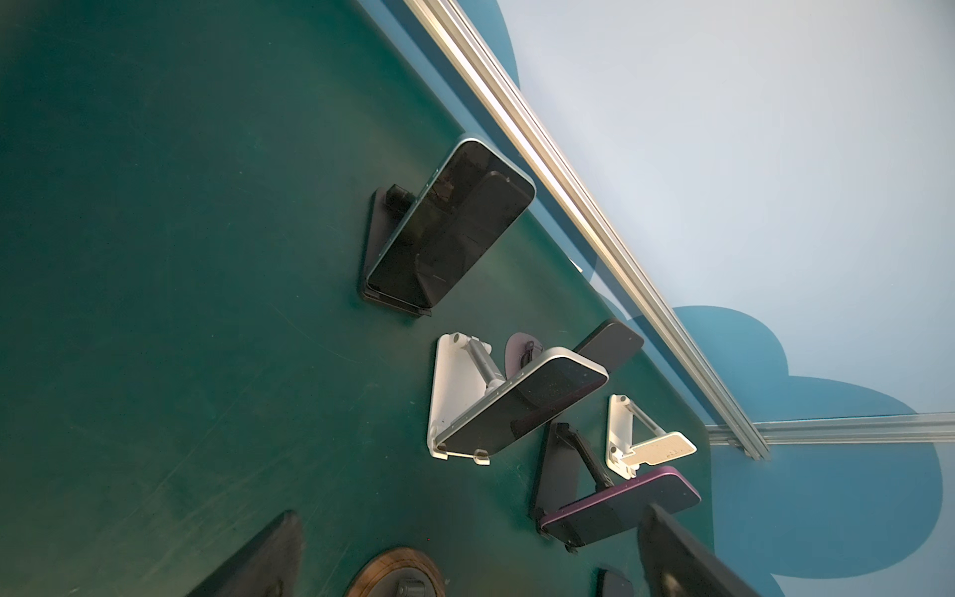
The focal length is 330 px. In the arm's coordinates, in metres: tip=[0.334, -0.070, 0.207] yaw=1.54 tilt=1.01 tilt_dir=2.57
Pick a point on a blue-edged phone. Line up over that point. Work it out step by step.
Blue-edged phone: at (449, 222)
Going straight down, the gripper lands at: (291, 486)
Offset right in the picture ~ 0.053 m
Offset up in the picture ~ 0.168 m
Picture right, in the arm's axes = (cos(yaw), sin(yaw)) = (cos(1.54), sin(1.54)) = (0.031, 1.000)
Picture up, in the arm's axes = (-sin(yaw), cos(yaw)) = (-1.000, 0.031)
Move = offset right * picture right + offset up * picture up = 0.053 * (0.031, 1.000) + 0.168 * (-1.000, 0.031) = (-0.166, 0.058) m
New position = tip + move = (0.334, -0.070) + (-0.166, 0.058) = (0.168, -0.012) m
Distance to move = sqrt((-0.166)**2 + 0.058**2) = 0.176 m
Lined up to begin with (within 0.02 m)? 0.176 >= 0.02, so no
